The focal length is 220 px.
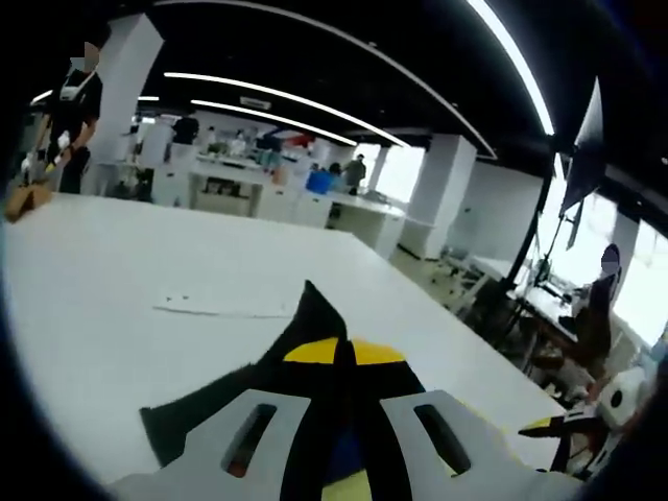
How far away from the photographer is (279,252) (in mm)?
654

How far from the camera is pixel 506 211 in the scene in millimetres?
3401

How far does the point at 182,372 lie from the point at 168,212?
0.690 meters

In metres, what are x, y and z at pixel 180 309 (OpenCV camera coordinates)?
(-0.280, 0.108, 0.293)

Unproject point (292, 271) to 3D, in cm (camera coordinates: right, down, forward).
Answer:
(-13.1, 6.5, 56.3)

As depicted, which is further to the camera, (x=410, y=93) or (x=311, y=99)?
(x=311, y=99)

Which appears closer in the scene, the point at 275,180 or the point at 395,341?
the point at 395,341

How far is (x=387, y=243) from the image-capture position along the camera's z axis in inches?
123.01

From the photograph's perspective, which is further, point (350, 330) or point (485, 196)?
point (485, 196)

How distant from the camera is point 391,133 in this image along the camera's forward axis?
4.844m

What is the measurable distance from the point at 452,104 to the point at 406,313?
338.9cm

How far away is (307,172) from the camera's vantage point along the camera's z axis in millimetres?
2296

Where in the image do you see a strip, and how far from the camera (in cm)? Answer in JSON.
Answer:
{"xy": [222, 306], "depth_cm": 35.1}

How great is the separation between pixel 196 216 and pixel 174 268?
0.395m

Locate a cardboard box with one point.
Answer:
[21,198]

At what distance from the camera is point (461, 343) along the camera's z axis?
1.475 feet

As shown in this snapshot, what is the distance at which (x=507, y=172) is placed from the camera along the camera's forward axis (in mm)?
3345

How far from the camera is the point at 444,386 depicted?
0.309 meters

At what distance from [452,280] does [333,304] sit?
2907 millimetres
